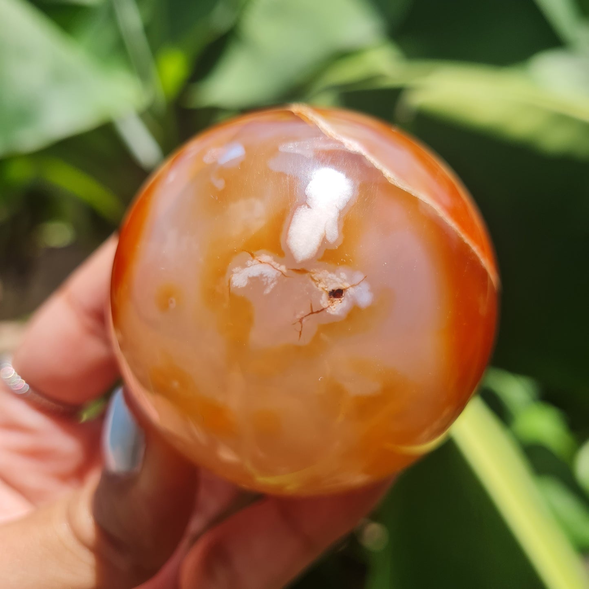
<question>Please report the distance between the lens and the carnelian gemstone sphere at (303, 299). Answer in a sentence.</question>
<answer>Along the camera's viewing axis, the carnelian gemstone sphere at (303, 299) is 123 mm out.</answer>
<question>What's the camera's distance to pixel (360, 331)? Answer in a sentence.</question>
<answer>From the viewpoint of this photo, pixel (360, 331) is 124 mm away.</answer>
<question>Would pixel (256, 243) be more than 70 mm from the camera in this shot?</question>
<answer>Yes</answer>
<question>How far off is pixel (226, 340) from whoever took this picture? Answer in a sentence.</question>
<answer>Along the camera's viewing axis, pixel (226, 340) is 125 mm out.</answer>
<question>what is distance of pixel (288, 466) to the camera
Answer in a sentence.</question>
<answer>The estimated depth of pixel (288, 466) from the camera is 131 mm.</answer>
